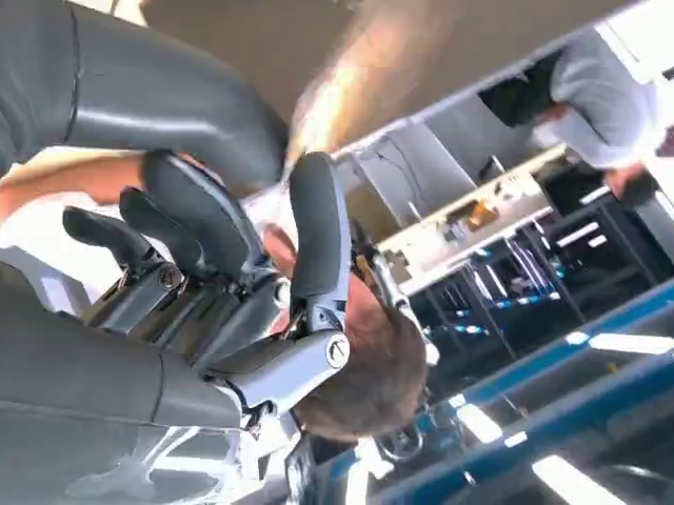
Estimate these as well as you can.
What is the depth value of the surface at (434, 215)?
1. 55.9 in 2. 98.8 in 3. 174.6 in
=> 2
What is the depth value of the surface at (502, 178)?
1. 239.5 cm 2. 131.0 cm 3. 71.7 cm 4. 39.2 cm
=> 1
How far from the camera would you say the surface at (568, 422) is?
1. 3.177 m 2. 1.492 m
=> 1
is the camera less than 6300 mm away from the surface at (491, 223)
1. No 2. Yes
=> 2
